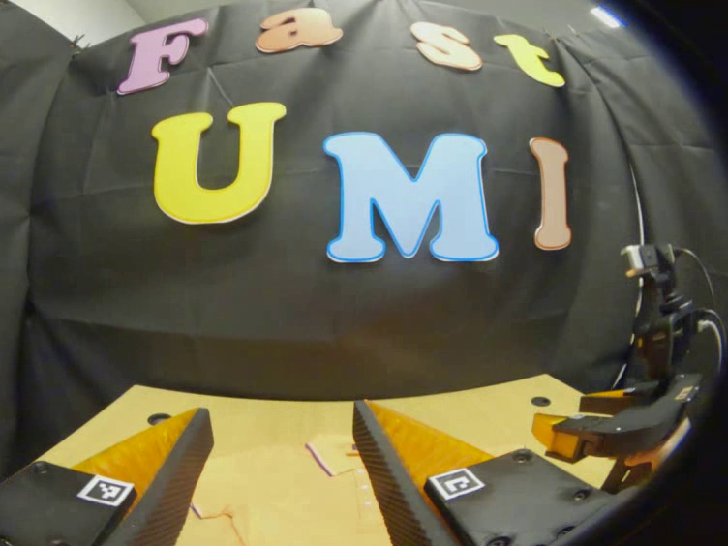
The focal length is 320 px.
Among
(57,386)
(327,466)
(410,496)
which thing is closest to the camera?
(410,496)

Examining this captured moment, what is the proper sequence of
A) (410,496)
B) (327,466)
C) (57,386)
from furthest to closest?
(57,386)
(327,466)
(410,496)

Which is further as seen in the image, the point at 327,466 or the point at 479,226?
the point at 479,226

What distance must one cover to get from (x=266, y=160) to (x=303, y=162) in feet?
0.28

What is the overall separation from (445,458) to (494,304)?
692 mm

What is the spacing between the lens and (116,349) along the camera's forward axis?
0.59m

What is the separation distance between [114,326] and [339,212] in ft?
2.14

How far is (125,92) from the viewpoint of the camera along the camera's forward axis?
1.879ft

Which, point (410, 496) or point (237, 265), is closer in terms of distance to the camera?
point (410, 496)

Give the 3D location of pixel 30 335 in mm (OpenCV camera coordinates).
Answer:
(-981, 227, 501)

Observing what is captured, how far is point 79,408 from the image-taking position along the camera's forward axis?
554 mm

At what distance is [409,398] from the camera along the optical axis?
2.276ft

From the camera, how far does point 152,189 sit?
1.971ft

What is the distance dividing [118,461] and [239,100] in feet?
2.79

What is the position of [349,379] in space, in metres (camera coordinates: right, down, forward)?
(-0.022, 0.282, 0.687)

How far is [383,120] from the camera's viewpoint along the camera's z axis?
0.68 m

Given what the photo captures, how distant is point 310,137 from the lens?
65.5 cm

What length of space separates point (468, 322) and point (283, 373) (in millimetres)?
460

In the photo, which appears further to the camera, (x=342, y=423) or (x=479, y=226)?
(x=479, y=226)

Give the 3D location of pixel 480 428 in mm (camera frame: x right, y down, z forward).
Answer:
(268, 354, 541)

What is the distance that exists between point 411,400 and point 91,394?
0.90 meters

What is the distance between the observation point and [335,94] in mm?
657

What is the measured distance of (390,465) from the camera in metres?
0.09
